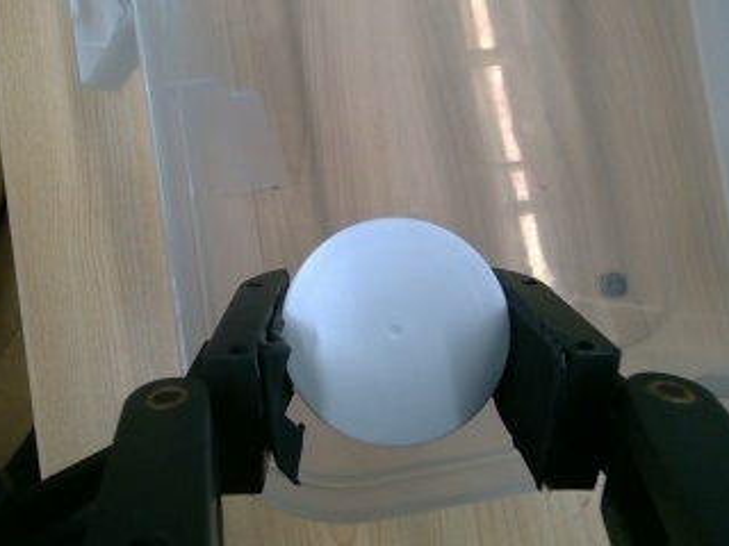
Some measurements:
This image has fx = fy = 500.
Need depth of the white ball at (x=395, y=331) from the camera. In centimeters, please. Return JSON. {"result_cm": 9}
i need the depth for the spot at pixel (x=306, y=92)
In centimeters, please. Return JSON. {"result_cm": 21}
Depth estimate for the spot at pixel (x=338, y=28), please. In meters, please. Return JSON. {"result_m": 0.21}
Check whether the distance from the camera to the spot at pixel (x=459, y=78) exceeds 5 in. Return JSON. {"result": true}
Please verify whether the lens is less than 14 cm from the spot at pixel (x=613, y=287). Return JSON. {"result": false}
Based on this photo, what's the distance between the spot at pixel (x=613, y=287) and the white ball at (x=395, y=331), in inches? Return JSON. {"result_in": 6}
